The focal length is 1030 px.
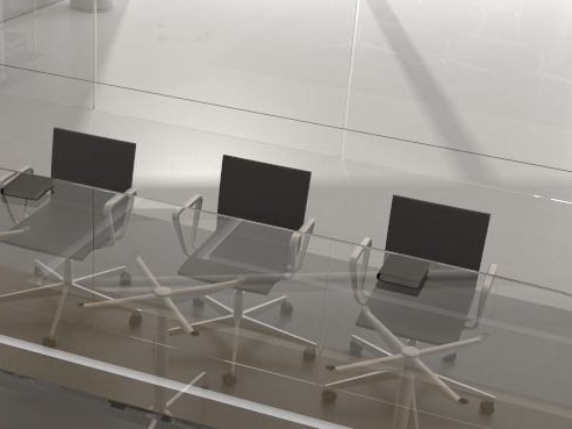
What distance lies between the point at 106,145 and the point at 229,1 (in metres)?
2.38

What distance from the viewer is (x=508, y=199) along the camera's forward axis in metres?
6.57

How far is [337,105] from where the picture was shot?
6867mm

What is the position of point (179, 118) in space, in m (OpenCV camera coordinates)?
(-0.75, -0.68, 7.29)

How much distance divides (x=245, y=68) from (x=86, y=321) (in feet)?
12.5

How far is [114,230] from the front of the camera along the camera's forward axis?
13.4 ft

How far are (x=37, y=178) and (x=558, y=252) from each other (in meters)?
3.05

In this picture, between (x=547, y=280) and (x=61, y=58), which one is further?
(x=61, y=58)

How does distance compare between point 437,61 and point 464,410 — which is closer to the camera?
point 464,410

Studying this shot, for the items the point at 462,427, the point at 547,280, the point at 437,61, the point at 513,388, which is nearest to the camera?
the point at 462,427

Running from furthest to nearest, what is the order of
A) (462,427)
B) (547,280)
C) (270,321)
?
(547,280) > (270,321) > (462,427)

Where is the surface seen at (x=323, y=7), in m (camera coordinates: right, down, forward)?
(0.24, -1.34, 6.64)

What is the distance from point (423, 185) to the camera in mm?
6676

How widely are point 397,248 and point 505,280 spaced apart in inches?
25.1

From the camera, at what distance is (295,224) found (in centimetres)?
466

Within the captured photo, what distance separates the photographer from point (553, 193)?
6607 millimetres

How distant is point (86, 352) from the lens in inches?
129

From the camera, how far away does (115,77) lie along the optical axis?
7341 mm

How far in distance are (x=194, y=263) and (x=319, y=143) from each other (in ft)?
10.7

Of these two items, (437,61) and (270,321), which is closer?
(270,321)

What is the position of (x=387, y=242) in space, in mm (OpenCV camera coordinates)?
(441, 121, 4465)

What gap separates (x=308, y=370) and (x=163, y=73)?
430cm

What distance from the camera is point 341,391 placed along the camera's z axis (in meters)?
3.18
